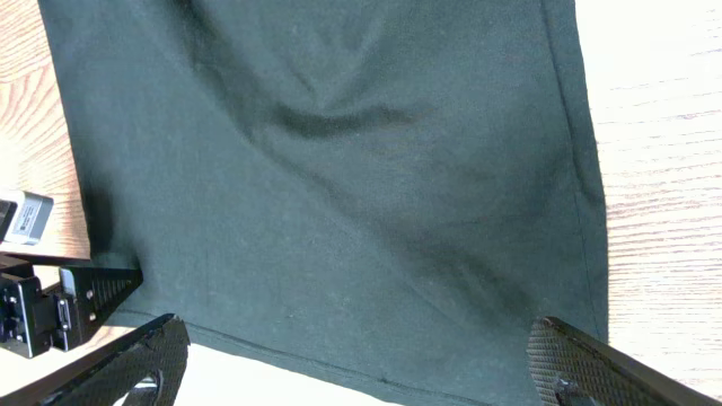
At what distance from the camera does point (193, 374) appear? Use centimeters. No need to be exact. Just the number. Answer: 38
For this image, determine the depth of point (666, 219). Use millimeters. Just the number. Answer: 193
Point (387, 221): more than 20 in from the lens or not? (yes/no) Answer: No.
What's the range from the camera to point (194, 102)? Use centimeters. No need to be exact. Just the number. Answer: 30
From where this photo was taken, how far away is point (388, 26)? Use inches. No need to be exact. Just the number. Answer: 9
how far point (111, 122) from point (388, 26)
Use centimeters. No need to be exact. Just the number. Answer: 28
